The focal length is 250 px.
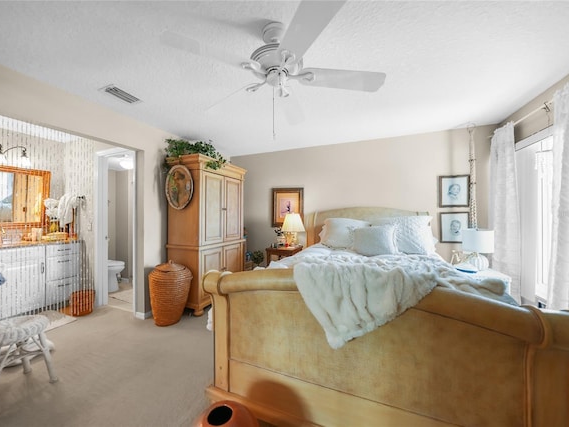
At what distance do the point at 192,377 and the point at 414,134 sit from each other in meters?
3.96

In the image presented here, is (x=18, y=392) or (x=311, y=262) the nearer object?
(x=311, y=262)

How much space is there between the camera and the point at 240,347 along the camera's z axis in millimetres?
1435

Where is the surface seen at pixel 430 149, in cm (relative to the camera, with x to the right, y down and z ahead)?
(206, -91, 363)

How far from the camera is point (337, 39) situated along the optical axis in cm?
160

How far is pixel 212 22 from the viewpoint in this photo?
1.42 m

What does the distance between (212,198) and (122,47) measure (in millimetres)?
1884

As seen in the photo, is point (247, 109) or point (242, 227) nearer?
point (247, 109)

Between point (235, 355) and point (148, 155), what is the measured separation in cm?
258

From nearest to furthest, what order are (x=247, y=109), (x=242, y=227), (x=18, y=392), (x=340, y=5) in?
1. (x=340, y=5)
2. (x=18, y=392)
3. (x=247, y=109)
4. (x=242, y=227)

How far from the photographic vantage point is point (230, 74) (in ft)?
6.31

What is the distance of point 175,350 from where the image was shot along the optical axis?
2223 millimetres

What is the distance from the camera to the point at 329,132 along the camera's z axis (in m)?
3.45

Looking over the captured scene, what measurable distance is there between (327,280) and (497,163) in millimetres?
3188

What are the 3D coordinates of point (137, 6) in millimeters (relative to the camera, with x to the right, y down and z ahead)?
(-790, -1107, 1287)

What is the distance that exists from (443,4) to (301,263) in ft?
5.16

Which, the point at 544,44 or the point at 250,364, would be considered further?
the point at 544,44

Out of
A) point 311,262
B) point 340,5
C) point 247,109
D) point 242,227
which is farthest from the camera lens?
point 242,227

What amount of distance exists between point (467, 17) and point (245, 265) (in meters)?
3.74

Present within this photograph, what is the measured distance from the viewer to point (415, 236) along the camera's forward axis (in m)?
2.99

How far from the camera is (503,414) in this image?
101 cm

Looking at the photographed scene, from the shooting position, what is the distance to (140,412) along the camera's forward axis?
1519 mm

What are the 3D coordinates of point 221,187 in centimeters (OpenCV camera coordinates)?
(-89, -36, 342)
